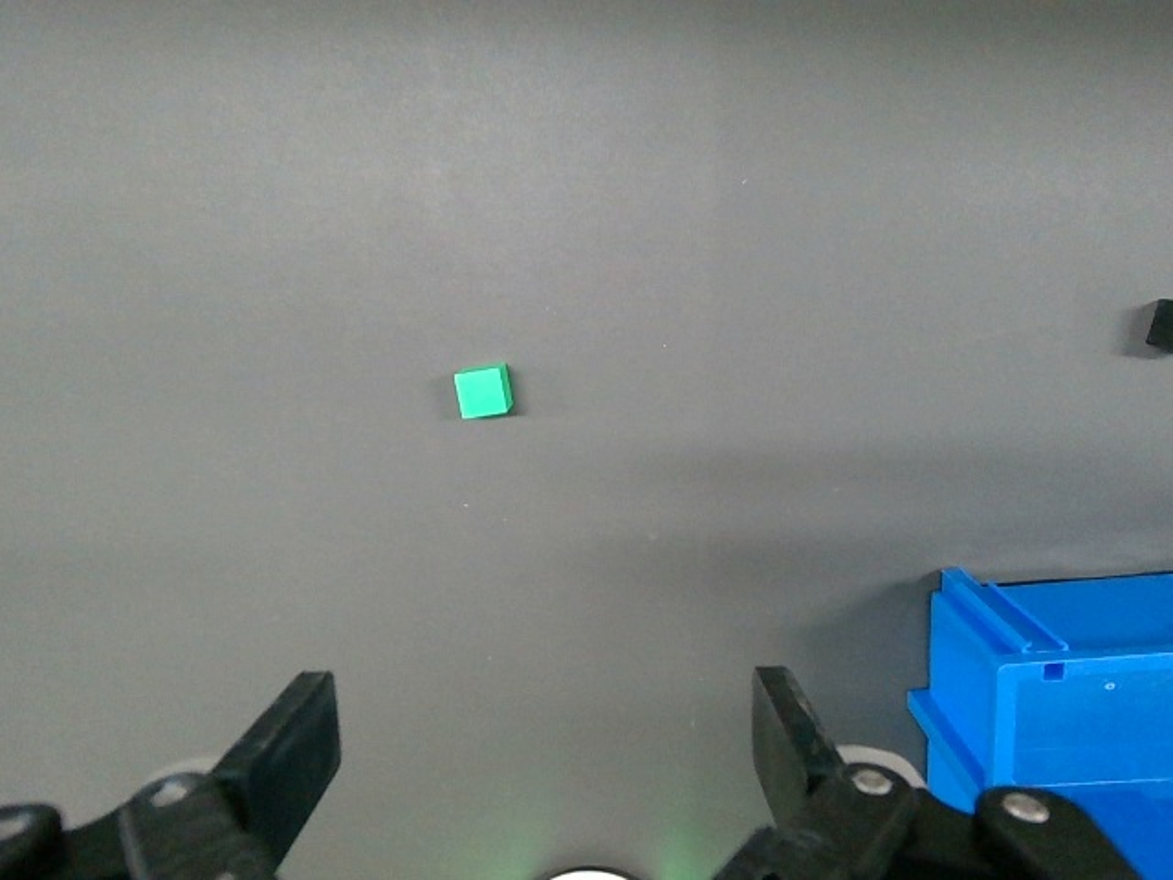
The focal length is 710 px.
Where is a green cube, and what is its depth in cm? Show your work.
Pixel: (482, 385)
Endpoints: (457, 396), (509, 387)
Span in pixels = sqrt((509 - 457)^2 + (396 - 387)^2) = 53 px
Physical span: about 4.2 cm
Distance from the camera = focal length * physical span / span in pixels = 710 * 4.2 / 53 = 56.3 cm
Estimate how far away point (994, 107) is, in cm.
52.1
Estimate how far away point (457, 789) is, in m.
0.669
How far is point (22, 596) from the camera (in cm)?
63.8
